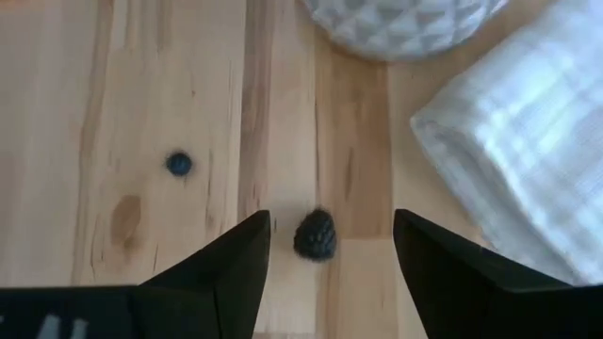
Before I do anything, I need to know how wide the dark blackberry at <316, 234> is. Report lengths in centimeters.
I'd say 2.1 centimeters.
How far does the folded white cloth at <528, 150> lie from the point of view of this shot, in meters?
It's 0.149 meters away.
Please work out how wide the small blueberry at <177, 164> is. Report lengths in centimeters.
Something like 1.4 centimeters.
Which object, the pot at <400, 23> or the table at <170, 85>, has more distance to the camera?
Probably the table.
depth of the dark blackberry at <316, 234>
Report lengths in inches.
The depth is 6.1 inches.
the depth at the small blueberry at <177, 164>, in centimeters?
17.2 centimeters.
